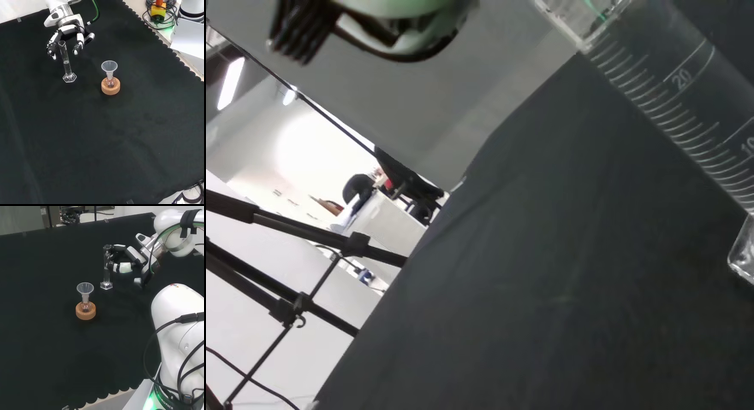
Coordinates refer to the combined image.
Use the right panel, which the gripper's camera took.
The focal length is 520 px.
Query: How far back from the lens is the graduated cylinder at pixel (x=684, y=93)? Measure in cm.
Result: 15.0 cm
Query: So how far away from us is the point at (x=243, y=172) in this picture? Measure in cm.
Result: 777.4 cm
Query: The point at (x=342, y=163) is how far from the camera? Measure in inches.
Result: 321.3 in
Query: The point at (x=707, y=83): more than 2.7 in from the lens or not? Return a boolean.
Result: True
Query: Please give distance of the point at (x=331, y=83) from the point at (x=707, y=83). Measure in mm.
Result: 2344 mm
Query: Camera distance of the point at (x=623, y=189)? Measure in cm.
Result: 32.5 cm
